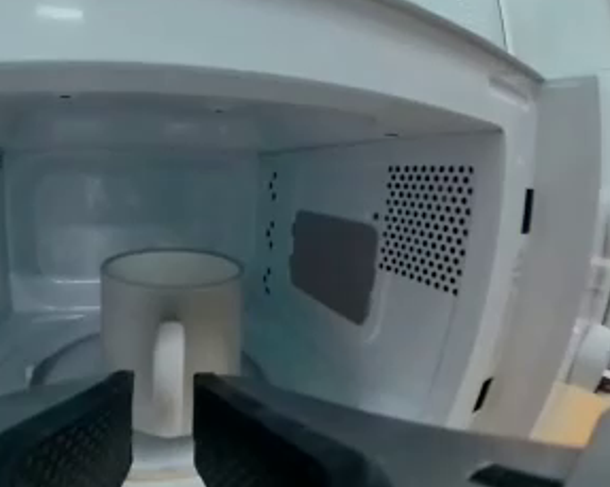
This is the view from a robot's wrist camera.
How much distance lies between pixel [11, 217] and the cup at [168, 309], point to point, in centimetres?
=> They're about 26.3 centimetres apart.
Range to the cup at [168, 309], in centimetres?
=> 13.0 centimetres.
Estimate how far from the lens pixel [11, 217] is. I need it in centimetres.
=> Somewhere near 23.3 centimetres.
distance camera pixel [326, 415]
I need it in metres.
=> Around 0.080 metres.
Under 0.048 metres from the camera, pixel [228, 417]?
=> no
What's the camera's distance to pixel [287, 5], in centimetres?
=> Maybe 7.6 centimetres.
